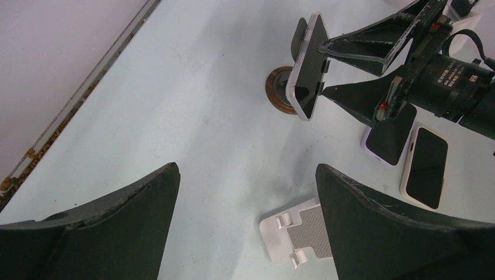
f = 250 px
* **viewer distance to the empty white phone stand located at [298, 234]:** 32 centimetres.
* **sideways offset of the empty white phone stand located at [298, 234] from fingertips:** 7 centimetres to the right.
